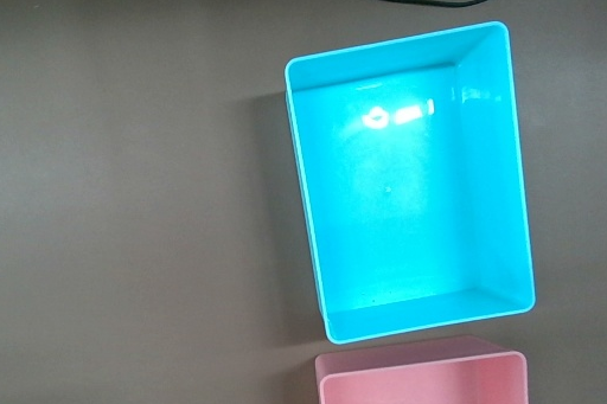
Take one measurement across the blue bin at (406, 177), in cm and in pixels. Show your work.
Real size ~ 31.9 cm
Edges: (392, 40), (439, 324)
Size in pixels = sqrt((439 - 392)**2 + (324 - 40)**2) = 288 px
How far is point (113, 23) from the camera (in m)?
0.574
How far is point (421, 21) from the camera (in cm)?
57.1
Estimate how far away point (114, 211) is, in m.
0.603
